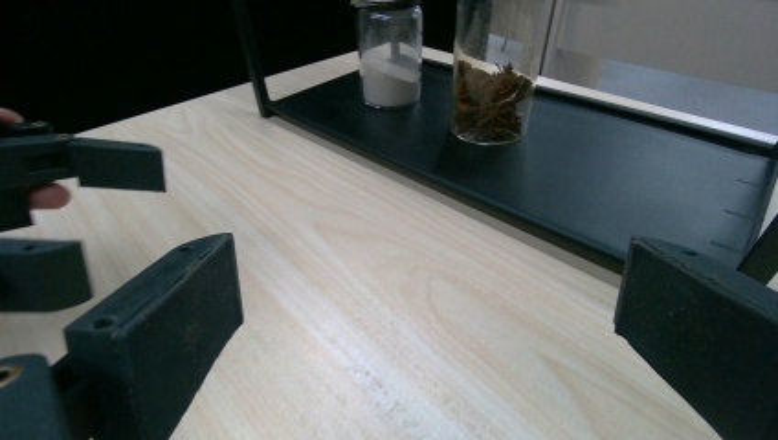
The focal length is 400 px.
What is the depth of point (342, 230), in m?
0.260
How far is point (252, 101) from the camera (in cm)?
43.4
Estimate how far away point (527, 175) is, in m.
0.290
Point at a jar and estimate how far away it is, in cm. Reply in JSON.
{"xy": [389, 21], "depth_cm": 33.4}
